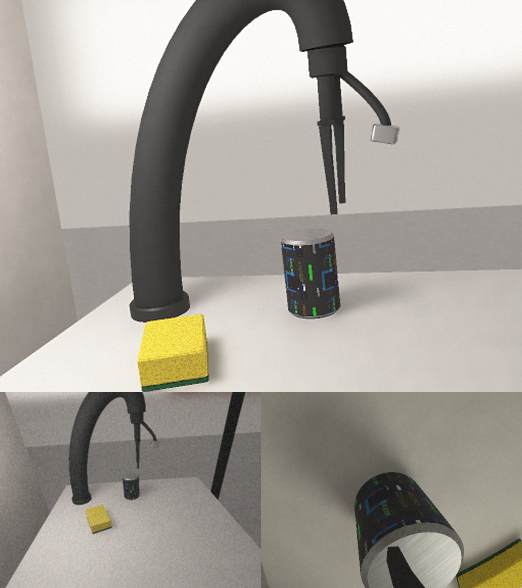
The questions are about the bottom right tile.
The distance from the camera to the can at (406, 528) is 13.9 centimeters.
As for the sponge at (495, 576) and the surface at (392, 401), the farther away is the sponge at (495, 576).
